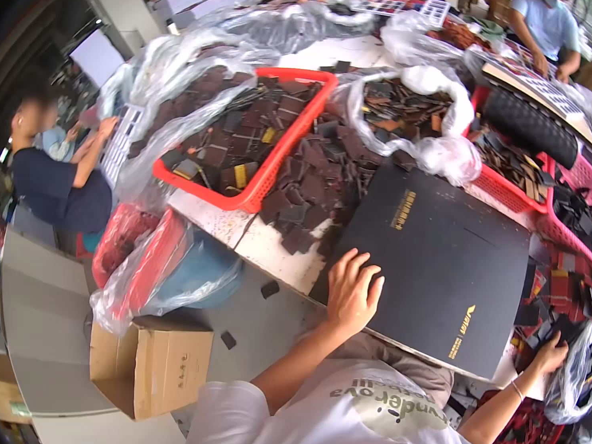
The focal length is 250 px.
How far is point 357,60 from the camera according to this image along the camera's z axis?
828mm

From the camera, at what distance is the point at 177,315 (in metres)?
1.02

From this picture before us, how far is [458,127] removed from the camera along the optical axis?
43.8 centimetres

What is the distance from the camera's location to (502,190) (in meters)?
0.42

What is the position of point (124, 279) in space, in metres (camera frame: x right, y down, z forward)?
(-0.570, 0.182, 0.646)

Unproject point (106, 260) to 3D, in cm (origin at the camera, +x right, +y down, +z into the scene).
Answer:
(-77.8, 14.6, 76.6)

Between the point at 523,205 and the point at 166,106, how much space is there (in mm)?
1027

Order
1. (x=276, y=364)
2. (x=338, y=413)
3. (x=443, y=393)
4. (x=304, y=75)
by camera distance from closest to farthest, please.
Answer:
1. (x=338, y=413)
2. (x=276, y=364)
3. (x=443, y=393)
4. (x=304, y=75)

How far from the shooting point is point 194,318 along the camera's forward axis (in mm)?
1107

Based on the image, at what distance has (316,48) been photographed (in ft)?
3.04

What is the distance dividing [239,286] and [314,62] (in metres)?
1.11

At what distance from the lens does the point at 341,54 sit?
0.86m

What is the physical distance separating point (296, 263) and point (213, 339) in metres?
1.00

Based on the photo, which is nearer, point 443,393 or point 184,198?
point 443,393

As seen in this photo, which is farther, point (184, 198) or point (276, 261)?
point (184, 198)

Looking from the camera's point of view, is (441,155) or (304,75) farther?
(304,75)

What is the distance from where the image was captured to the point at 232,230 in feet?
1.90

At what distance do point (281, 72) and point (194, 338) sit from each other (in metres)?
1.20

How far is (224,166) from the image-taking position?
0.55 meters

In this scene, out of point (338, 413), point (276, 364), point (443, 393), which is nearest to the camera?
point (338, 413)

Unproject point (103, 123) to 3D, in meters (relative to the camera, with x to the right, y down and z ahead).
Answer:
(-0.867, -0.440, 0.772)

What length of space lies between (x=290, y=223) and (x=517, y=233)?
535 millimetres

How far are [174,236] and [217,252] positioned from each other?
0.641ft
